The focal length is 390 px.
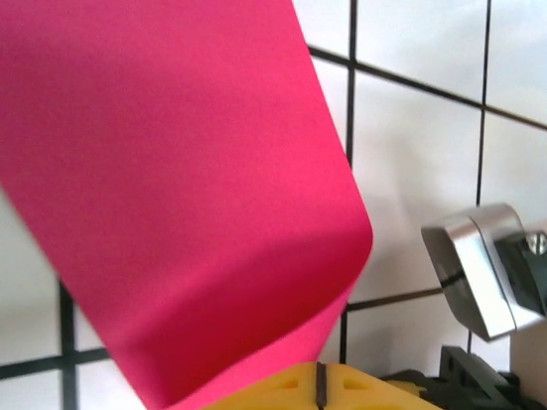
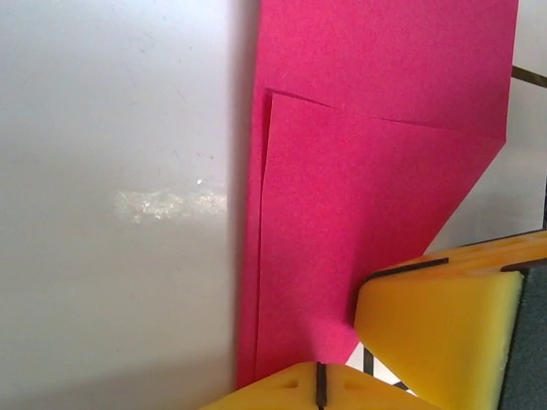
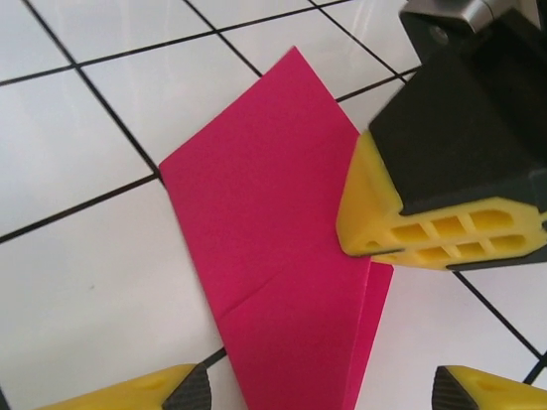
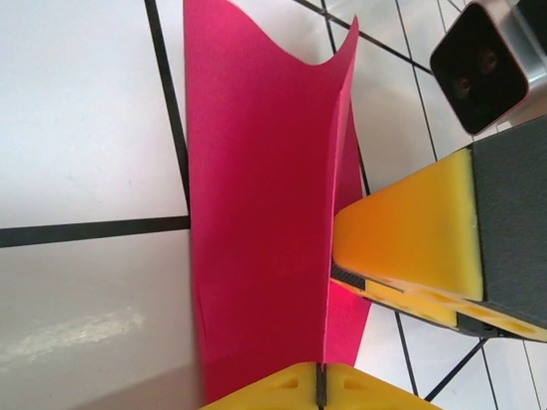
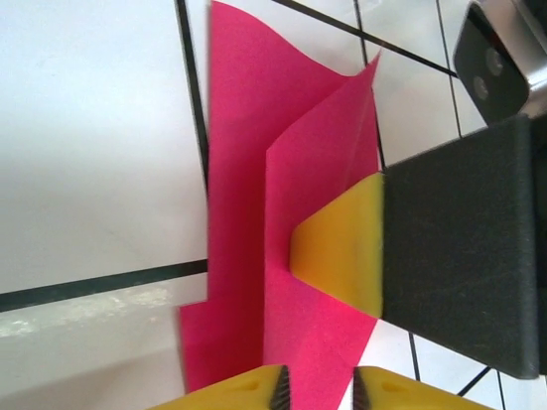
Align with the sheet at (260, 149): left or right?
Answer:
Confirmed: left.
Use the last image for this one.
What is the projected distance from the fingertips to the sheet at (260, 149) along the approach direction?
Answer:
Approximately 7.2 cm.
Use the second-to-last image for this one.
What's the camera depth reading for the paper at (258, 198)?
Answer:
Estimated at 12.7 cm.
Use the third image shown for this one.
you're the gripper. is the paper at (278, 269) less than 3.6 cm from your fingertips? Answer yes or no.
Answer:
no
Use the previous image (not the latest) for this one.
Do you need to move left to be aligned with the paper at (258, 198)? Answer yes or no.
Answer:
yes
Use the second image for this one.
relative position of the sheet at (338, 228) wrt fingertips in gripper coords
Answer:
0.4 cm right, 3.3 cm up and 1.7 cm forward to reach the sheet at (338, 228).
